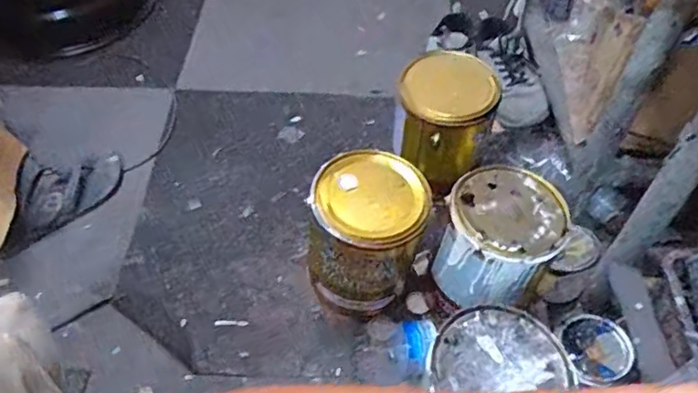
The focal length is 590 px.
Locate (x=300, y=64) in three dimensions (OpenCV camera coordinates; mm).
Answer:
(-124, -335, 1495)

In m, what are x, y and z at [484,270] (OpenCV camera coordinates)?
(0.178, 0.098, 0.772)

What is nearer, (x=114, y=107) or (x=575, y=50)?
(x=575, y=50)

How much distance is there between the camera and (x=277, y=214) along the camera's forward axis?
3.415 ft

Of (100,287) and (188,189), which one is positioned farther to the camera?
(188,189)

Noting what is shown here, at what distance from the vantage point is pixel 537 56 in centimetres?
114.2

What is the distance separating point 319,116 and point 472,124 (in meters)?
0.368

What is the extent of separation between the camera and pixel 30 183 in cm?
103.3

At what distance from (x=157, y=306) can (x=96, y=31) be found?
75.4 centimetres

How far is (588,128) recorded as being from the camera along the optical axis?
0.901 metres

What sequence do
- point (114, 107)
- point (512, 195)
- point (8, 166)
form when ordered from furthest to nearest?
point (114, 107), point (8, 166), point (512, 195)

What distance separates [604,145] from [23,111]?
110.4 cm

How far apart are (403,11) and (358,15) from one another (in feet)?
0.446

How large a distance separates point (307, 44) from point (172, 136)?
0.470 metres

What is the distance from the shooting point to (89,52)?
132.6 centimetres

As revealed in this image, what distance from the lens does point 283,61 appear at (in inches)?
58.51

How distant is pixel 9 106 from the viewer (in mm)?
1205

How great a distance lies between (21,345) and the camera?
439 mm

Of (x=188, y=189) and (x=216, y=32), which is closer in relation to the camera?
(x=188, y=189)

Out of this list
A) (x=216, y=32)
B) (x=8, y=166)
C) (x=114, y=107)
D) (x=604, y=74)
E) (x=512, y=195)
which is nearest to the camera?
(x=512, y=195)

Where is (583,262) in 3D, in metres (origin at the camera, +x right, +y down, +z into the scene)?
(0.392, 0.111, 0.986)

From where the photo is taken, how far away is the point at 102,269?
952 mm

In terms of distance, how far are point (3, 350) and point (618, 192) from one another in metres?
0.885
